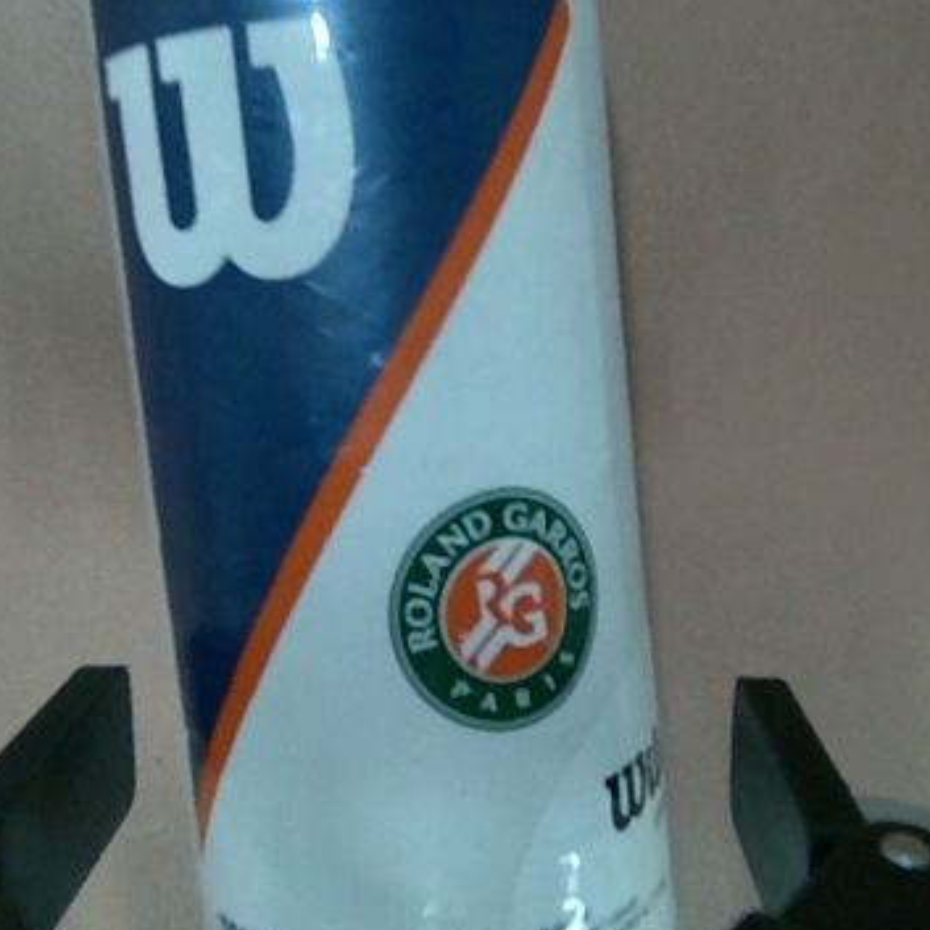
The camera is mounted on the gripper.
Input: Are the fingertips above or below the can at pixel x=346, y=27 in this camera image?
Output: below
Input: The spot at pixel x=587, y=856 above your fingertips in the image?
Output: no
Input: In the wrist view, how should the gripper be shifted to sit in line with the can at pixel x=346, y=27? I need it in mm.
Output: 7 millimetres left / 103 millimetres up
